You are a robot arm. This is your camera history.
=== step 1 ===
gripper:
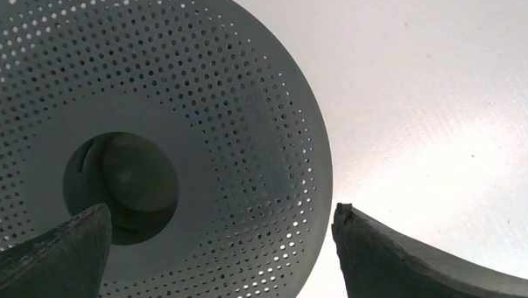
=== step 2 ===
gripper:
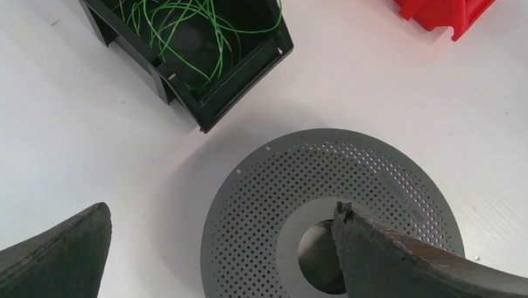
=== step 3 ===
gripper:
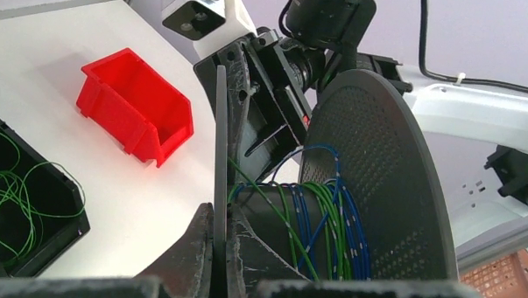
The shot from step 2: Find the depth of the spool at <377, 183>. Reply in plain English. Somewhere near 30.4 cm.
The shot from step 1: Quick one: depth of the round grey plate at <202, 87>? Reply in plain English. Maybe 17.0 cm.
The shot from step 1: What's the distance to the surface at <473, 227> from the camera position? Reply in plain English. 26.6 cm, roughly.
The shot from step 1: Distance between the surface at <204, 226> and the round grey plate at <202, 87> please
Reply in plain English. Around 6.6 cm.
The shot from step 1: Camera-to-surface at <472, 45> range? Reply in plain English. That's 25.2 cm.
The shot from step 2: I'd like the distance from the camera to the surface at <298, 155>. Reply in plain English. Maybe 30.1 cm.
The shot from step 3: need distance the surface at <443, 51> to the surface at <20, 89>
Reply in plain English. roughly 74.9 cm
